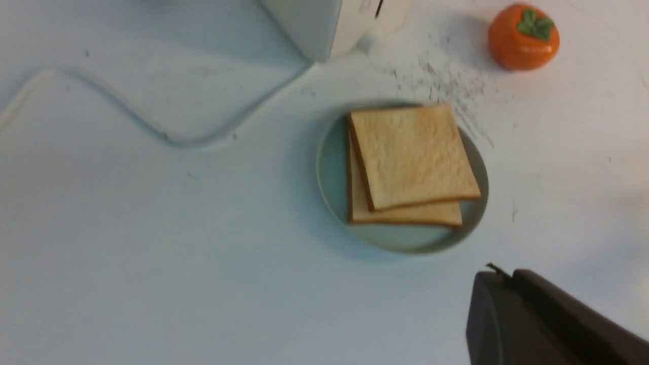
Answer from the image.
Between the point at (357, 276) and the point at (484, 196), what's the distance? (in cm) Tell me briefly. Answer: Close to 15.2 cm.
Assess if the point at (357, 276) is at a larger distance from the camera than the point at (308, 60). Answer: Nope.
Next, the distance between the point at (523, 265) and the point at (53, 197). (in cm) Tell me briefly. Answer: Somewhere around 44.4 cm.
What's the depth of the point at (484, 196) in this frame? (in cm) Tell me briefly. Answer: Around 45.7 cm.
